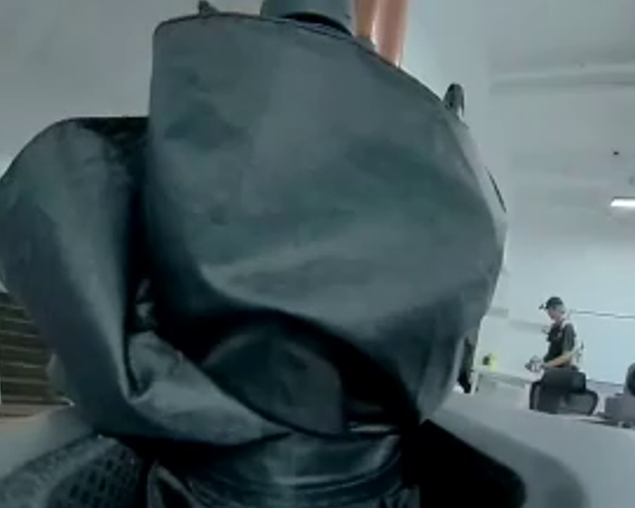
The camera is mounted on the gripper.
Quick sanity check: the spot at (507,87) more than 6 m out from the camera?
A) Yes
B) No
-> B
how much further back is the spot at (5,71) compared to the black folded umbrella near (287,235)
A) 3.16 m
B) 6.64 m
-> A
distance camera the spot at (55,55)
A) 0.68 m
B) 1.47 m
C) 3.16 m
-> C
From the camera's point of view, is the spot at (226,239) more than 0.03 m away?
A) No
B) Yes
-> B
